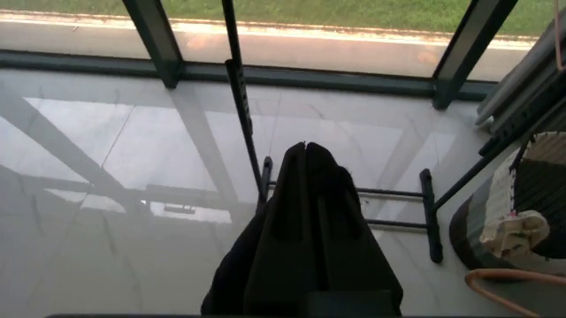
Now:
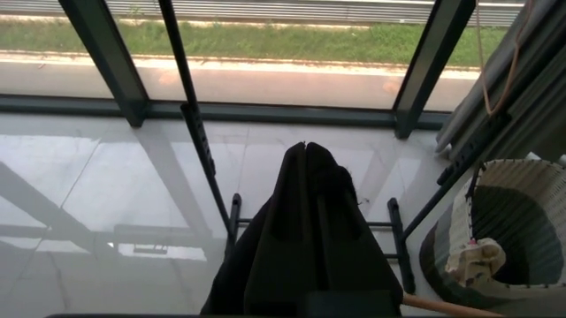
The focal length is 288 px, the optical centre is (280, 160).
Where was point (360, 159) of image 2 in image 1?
[393, 128]
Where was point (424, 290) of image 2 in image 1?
[452, 260]
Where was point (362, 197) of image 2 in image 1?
[392, 166]
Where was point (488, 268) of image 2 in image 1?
[527, 240]
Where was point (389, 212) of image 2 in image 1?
[421, 183]
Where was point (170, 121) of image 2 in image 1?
[202, 83]
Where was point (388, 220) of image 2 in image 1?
[419, 191]
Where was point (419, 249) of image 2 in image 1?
[450, 221]
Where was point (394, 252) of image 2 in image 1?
[424, 222]
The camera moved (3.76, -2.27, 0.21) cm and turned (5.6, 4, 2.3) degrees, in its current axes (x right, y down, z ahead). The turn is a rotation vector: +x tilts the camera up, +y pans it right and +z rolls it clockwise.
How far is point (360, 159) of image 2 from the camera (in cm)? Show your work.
Same point in image 1: (393, 128)
Lens distortion: small
With the camera's turn undone = (393, 128) rotated by (-5.6, -4, -2.3) degrees = (369, 153)
Parallax in x = 369 − 360 = 9 px, too small to triangulate
Depth ≈ 109.1 cm
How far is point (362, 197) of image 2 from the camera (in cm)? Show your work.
Same point in image 1: (392, 166)
Lens distortion: small
With the camera's turn undone = (392, 166) rotated by (-5.6, -4, -2.3) degrees = (371, 190)
Parallax in x = 371 − 362 = 9 px, too small to triangulate
Depth ≈ 101.7 cm
